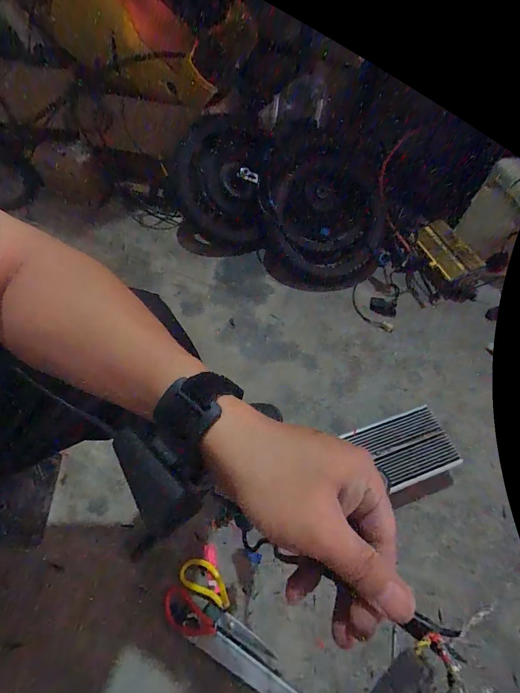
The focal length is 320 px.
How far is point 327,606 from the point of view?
1.923 ft

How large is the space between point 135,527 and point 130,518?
0.78 inches

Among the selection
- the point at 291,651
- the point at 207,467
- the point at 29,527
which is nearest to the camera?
the point at 207,467

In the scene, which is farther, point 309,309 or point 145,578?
point 309,309

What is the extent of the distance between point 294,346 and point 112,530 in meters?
0.589

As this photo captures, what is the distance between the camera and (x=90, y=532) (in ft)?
2.145

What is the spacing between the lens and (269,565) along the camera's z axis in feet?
2.040

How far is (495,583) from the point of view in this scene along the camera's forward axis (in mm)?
617

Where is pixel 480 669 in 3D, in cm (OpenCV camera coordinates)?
(39.1, 57.2, 57.1)

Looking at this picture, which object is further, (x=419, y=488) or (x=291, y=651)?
(x=419, y=488)

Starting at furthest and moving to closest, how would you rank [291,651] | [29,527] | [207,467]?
[29,527] > [291,651] > [207,467]

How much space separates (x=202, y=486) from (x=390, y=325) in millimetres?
845

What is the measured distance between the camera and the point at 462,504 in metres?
0.697

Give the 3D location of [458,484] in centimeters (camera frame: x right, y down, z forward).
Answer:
(44.0, 30.7, 71.5)

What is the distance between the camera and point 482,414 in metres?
0.769

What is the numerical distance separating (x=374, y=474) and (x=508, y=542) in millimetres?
724

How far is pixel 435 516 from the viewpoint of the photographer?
68.6 centimetres

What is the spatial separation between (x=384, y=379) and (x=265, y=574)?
1.701 ft

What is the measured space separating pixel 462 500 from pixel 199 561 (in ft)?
1.867

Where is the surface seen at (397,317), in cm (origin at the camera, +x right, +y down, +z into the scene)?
(39.8, -8.4, 93.5)

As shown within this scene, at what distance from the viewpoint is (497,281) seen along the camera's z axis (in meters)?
0.939

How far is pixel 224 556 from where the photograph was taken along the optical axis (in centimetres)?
63.5

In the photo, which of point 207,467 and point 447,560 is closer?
point 207,467
